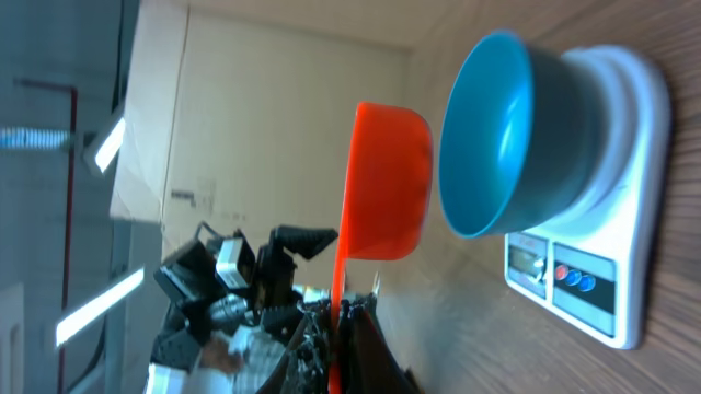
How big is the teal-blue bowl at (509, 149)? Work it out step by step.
Physical size ~ 13.1 cm
Opposite edges: (514, 231), (524, 42)
Apparent size = sqrt((524 - 514)**2 + (231 - 42)**2) = 189 px
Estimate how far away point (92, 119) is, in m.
2.717
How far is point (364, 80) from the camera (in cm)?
104.0
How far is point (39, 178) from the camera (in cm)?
279.7
